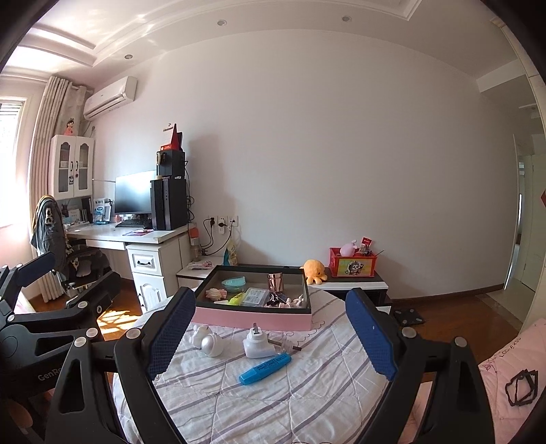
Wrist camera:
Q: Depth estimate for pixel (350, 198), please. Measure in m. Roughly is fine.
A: 1.54m
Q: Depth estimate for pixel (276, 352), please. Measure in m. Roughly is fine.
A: 0.35m
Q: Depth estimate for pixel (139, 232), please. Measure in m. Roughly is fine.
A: 1.34m
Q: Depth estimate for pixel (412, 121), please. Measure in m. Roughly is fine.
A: 1.34m
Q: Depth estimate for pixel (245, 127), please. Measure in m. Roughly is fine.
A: 1.52m
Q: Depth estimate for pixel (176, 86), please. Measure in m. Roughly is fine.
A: 1.49m
